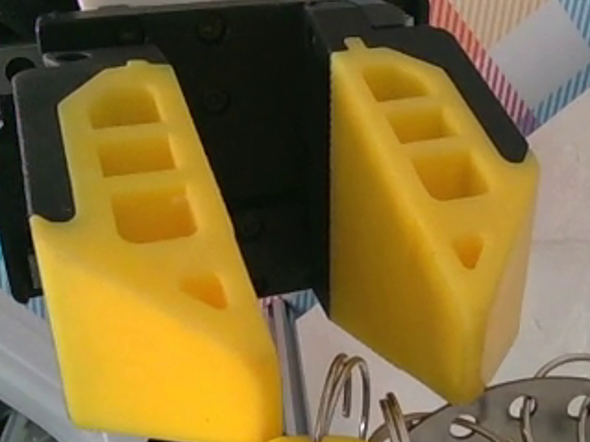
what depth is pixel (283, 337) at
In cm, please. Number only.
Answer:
77.3
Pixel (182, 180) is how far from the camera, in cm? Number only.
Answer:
10.4
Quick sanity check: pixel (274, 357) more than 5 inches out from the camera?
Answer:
no
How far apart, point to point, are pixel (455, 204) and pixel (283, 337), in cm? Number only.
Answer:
67.9
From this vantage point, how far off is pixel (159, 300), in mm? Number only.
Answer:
90
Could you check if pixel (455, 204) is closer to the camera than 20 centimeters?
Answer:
yes
